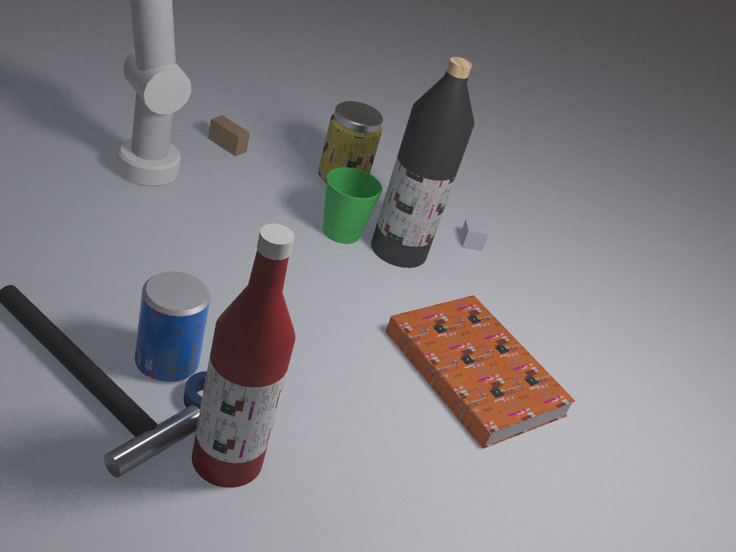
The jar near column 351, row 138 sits 133.0 centimetres from the camera.
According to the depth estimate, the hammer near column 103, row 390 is 91.7 centimetres from the camera.
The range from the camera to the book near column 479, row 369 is 108.4 centimetres.
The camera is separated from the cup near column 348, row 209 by 123.0 centimetres.
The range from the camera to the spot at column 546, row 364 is 117.2 centimetres.
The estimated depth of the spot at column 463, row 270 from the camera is 130.0 centimetres.
